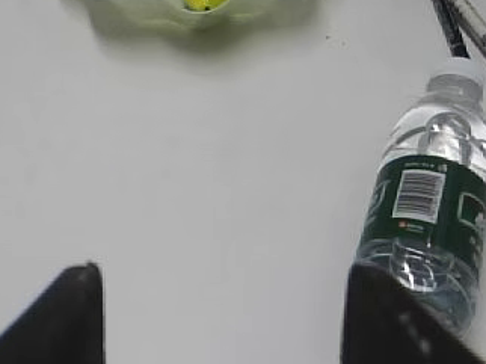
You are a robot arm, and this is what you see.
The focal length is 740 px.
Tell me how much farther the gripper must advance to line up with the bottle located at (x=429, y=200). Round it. ~0.22 metres
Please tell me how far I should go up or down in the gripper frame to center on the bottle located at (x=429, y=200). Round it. 0.09 metres down
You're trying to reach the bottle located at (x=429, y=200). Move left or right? right
